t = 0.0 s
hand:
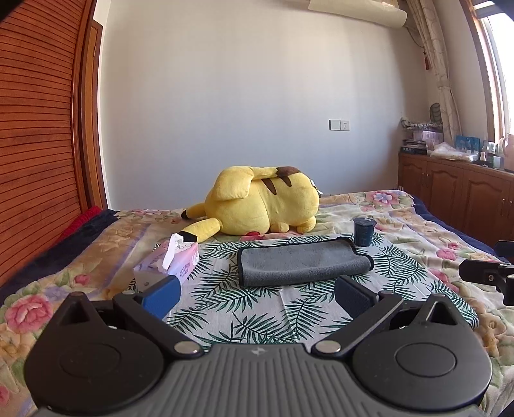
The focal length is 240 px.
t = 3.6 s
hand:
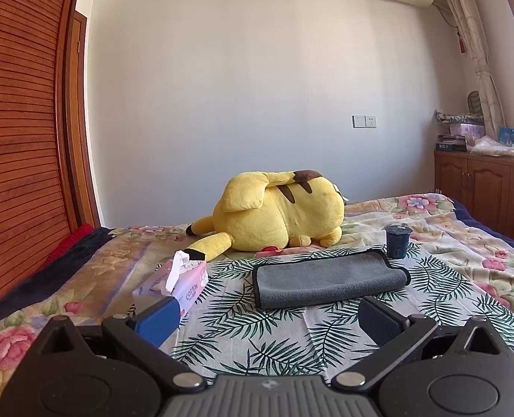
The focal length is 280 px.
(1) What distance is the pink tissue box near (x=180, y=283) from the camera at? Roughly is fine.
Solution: Roughly 43cm.
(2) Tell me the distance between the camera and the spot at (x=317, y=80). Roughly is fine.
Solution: Roughly 157cm.
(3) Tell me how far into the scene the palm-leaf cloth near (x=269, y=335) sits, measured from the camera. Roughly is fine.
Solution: Roughly 36cm.
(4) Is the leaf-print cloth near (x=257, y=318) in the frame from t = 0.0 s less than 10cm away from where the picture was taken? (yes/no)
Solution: No.
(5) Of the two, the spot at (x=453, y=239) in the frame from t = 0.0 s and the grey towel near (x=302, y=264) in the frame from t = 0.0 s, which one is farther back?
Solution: The spot at (x=453, y=239) in the frame from t = 0.0 s.
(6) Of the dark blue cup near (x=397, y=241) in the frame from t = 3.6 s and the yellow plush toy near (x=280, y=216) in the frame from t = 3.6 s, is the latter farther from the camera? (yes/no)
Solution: Yes.
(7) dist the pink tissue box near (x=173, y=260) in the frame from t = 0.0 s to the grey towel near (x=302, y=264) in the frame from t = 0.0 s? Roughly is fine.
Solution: Roughly 26cm.
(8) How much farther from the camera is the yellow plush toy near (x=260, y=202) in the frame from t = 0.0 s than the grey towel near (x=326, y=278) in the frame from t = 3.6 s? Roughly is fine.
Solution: 24cm.
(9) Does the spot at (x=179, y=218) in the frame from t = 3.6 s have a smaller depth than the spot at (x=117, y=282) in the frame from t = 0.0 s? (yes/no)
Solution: No.
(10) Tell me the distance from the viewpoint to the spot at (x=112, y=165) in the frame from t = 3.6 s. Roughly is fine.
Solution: Roughly 166cm.
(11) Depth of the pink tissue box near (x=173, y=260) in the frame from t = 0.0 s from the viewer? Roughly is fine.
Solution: Roughly 44cm.
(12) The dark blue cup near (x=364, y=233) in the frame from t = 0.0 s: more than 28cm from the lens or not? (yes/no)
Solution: Yes.
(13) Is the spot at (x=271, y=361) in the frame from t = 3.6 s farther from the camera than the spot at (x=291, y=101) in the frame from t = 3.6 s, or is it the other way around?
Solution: The spot at (x=291, y=101) in the frame from t = 3.6 s.
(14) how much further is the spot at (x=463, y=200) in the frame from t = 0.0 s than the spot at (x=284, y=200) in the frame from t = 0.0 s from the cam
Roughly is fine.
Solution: Roughly 30cm.
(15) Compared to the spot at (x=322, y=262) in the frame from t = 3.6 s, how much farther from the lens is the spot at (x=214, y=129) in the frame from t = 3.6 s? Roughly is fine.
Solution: Roughly 106cm.
